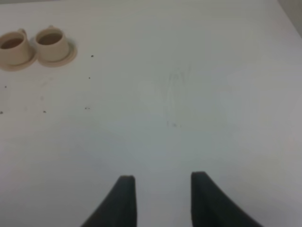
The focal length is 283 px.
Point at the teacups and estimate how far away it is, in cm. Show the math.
Position in the image: (49, 42)
Endpoints: (40, 31), (63, 64)
Apparent span = sqrt((63 - 40)^2 + (64 - 31)^2) = 40 px
Real span: about 7.0 cm
Depth = focal length * real span / apparent span = 283 * 7.0 / 40 = 49.5 cm
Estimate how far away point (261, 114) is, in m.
0.429
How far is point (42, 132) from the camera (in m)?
0.429
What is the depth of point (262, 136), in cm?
40.4
